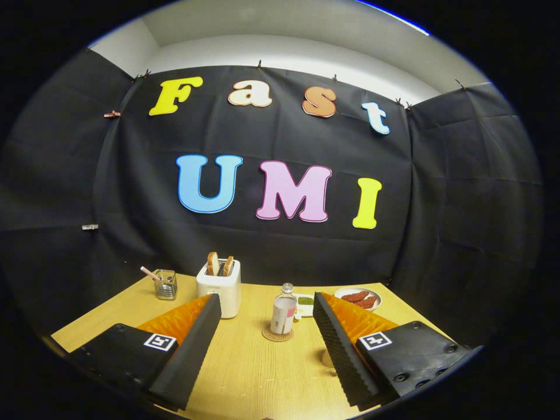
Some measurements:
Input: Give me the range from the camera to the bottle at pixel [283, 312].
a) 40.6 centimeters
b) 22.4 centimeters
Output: a) 40.6 centimeters
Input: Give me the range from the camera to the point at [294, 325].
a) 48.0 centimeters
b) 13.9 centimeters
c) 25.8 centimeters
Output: a) 48.0 centimeters
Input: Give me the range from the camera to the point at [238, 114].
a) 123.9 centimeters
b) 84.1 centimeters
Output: b) 84.1 centimeters
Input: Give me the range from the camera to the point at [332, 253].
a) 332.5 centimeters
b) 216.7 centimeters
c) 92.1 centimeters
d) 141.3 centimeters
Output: c) 92.1 centimeters
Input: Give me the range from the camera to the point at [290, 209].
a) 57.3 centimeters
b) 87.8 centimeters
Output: b) 87.8 centimeters
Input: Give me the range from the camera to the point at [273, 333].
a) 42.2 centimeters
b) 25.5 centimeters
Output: a) 42.2 centimeters
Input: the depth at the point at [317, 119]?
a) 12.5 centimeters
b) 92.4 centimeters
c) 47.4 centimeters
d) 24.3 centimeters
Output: b) 92.4 centimeters
